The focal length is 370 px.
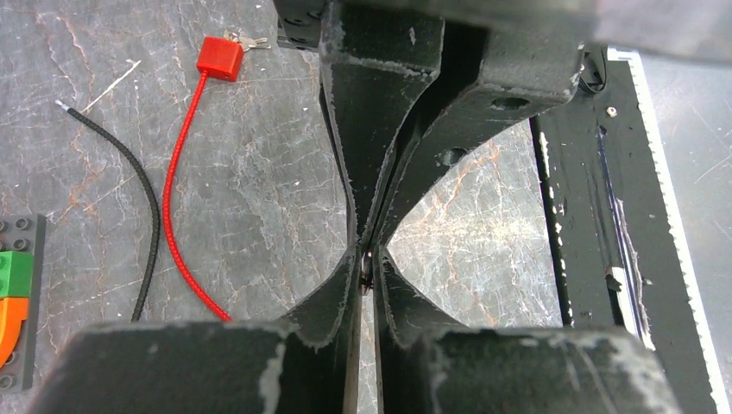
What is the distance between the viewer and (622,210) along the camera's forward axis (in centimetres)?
34.6

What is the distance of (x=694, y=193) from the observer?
36.0 centimetres

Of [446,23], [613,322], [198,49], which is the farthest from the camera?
[198,49]

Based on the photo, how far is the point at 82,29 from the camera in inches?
13.43

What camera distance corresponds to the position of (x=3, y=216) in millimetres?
283

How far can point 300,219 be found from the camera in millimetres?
316

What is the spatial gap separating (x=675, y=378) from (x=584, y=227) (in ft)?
0.465

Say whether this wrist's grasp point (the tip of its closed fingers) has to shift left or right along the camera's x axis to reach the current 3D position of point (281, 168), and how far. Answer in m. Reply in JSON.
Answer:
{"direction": "left", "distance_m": 0.077}

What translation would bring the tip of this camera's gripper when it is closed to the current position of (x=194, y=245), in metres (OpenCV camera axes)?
(-0.142, 0.012, 0.152)

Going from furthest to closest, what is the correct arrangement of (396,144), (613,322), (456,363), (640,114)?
(640,114) > (613,322) > (396,144) > (456,363)

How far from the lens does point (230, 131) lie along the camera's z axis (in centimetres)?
33.0

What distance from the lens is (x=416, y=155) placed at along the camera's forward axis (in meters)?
0.107

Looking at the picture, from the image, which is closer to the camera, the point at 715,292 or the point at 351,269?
the point at 351,269

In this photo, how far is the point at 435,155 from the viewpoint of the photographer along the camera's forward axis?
0.107 m

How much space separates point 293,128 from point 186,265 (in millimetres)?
146

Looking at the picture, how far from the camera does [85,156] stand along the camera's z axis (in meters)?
0.311

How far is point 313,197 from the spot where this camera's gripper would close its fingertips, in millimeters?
182

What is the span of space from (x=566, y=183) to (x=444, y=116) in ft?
1.022

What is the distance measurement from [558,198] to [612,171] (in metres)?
0.065

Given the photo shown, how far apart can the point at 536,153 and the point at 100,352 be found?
14.88 inches

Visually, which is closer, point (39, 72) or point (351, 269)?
point (351, 269)

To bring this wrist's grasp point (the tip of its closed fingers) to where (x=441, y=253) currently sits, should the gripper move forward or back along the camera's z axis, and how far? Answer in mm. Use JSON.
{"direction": "forward", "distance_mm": 172}

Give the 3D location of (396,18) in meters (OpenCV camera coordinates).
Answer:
(0.004, -0.033, 0.065)

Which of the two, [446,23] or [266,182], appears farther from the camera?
[266,182]

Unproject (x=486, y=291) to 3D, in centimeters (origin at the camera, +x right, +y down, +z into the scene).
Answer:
(9.7, 7.0, 31.6)

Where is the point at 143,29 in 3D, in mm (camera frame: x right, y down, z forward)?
(-214, -168, 347)

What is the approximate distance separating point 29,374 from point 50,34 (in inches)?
11.44
